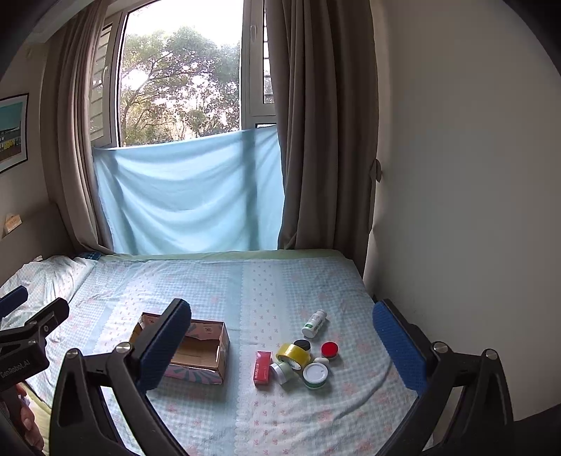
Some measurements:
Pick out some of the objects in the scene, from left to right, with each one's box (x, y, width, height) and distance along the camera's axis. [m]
light blue cloth: [0, 255, 417, 201], 0.819 m
light blue cloth: [93, 126, 191, 129], 1.205 m
open cardboard box: [129, 313, 100, 71], 0.597 m
red small box: [254, 351, 17, 34], 0.570 m
gray curtain: [265, 0, 113, 274], 0.853 m
yellow tape roll: [276, 343, 35, 27], 0.532 m
black round lid: [293, 339, 18, 12], 0.606 m
white plastic bottle: [302, 309, 25, 29], 0.660 m
red round lid: [321, 342, 17, 16], 0.590 m

